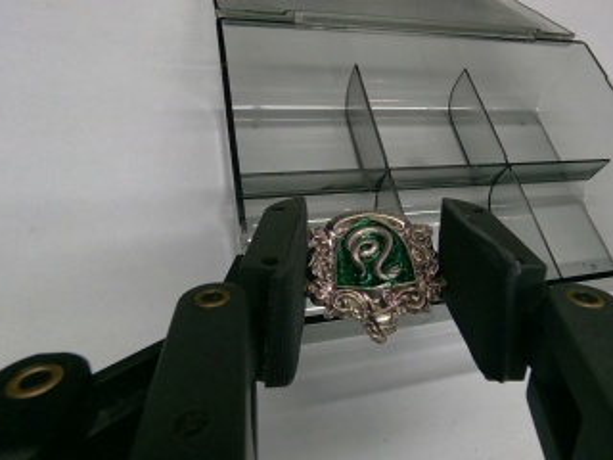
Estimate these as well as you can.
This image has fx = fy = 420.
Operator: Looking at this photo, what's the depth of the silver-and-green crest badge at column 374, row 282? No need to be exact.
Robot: 10 cm
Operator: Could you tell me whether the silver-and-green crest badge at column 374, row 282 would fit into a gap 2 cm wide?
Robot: no
